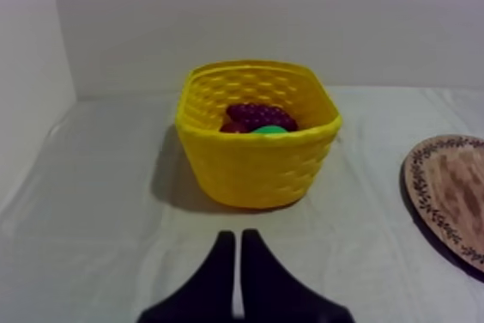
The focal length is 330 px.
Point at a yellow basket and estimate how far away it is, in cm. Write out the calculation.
Location: (257, 168)
Edges: (178, 131), (333, 137)
Size in the image = sqrt((333 - 178)^2 + (137 - 131)^2) = 155 px
True size: about 16.6 cm
Depth = focal length * true size / size in the image = 330 * 16.6 / 155 = 35.3 cm
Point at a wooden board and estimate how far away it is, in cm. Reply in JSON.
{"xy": [461, 168], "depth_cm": 42.1}
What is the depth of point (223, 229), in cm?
37.2
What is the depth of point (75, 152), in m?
0.540
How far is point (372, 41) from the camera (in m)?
0.618
